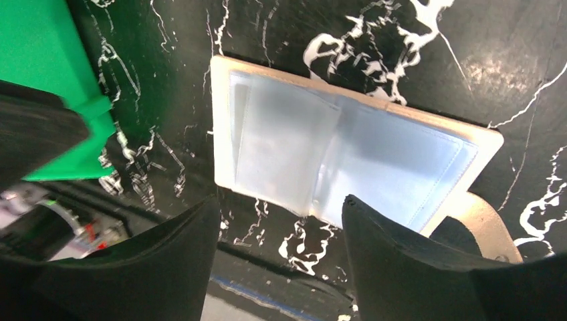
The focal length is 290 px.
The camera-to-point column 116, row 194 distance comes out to 32 centimeters.
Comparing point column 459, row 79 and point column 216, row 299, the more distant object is point column 216, row 299.
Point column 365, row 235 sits 11 centimeters from the camera.
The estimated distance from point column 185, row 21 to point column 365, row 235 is 15 centimeters.
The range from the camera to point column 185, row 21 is 16 centimeters.
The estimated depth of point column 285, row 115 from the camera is 17 centimeters.
